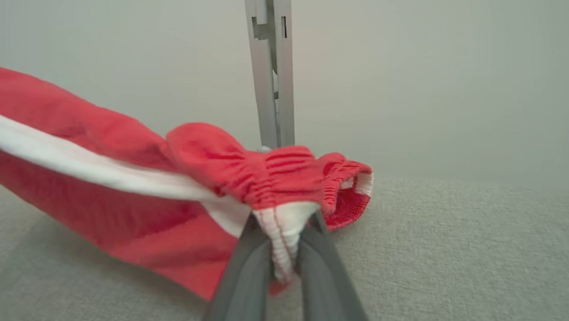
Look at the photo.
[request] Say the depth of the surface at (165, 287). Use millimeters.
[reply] 195 millimeters or so.
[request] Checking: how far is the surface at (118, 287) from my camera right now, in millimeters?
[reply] It's roughly 196 millimeters from the lens.
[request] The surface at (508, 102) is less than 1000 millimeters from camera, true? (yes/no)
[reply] Yes
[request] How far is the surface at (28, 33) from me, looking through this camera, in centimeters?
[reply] I'd say 65 centimeters.
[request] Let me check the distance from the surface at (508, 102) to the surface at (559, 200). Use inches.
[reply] approx 12 inches
